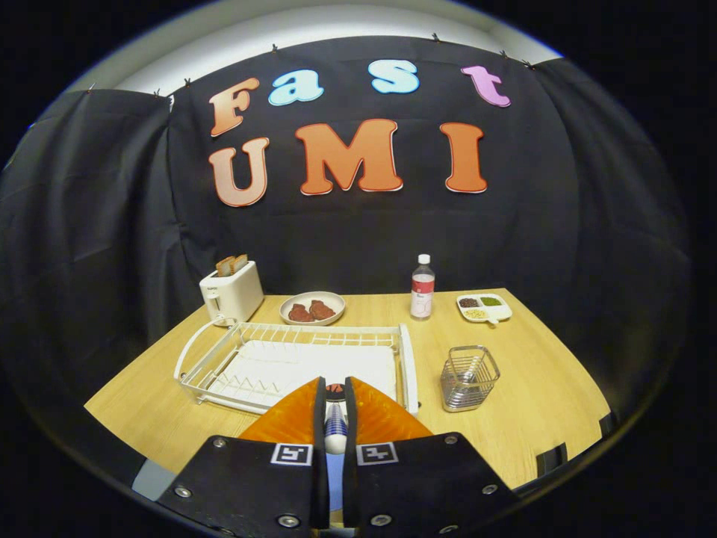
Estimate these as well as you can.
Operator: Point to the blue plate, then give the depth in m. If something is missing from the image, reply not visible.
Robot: not visible
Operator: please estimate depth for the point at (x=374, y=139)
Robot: Around 0.696m.
